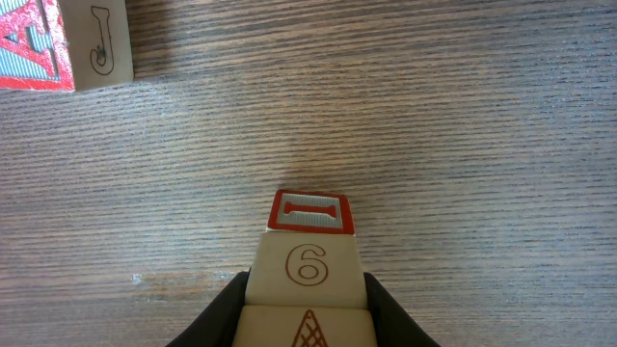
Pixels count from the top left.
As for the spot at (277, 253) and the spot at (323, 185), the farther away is the spot at (323, 185).
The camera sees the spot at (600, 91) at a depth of 4.4 in.
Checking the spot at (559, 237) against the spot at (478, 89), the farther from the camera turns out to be the spot at (559, 237).
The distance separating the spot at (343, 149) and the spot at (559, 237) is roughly 4.1 in.
